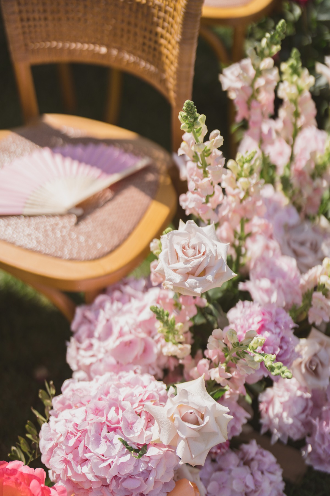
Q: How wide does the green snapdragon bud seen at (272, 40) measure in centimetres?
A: 2.5 cm.
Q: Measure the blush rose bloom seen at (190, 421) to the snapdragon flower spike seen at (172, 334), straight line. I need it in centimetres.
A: 13.7 cm.
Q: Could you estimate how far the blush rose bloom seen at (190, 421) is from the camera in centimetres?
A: 73.4 cm.
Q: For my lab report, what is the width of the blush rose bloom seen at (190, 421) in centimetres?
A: 9.0 cm.
